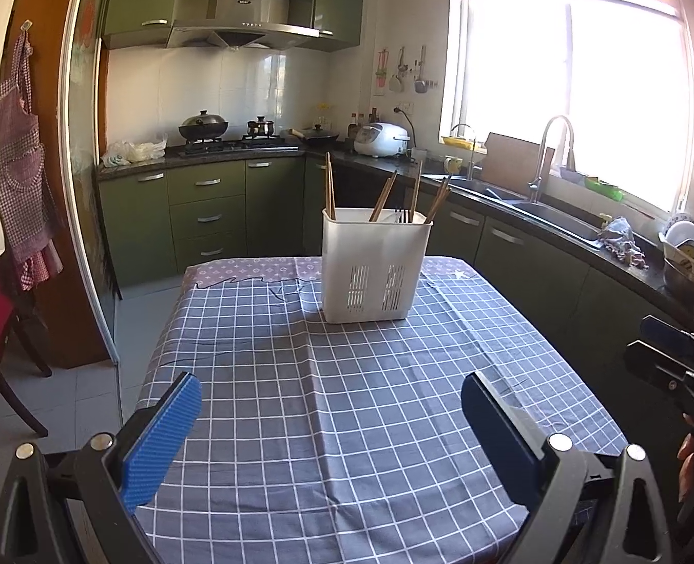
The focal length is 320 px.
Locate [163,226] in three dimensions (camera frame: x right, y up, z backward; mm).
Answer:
(-1044, 325, -1571)

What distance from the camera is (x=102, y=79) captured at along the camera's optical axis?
1.224m

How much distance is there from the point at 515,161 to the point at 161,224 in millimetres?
1911

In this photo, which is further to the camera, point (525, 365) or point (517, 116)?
point (517, 116)

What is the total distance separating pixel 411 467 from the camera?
0.265 meters

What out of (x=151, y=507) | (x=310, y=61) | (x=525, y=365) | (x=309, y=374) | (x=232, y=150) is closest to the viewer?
(x=151, y=507)

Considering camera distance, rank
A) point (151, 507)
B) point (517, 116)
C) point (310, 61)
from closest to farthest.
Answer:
point (151, 507)
point (517, 116)
point (310, 61)

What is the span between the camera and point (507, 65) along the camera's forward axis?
4.180 feet

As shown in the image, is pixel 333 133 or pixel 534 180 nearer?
pixel 534 180

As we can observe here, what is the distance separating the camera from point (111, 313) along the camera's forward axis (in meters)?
1.294

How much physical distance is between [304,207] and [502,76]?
4.949ft

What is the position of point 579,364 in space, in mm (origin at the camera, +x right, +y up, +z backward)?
(734, -253, -771)

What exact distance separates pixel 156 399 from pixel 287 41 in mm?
2297

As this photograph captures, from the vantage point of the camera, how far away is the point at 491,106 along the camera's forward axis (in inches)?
57.17

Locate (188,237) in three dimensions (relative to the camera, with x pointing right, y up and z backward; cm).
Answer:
(-93.6, 26.9, -169.9)

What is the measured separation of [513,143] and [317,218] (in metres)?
1.234

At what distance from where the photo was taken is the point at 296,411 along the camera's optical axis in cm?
31.7

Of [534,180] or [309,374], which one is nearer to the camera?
[309,374]

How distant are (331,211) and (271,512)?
364 millimetres

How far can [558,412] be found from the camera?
0.324 m

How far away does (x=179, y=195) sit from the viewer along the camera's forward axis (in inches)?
60.97

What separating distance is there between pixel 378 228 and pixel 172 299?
1.676 metres

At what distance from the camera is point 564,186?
1.167 m
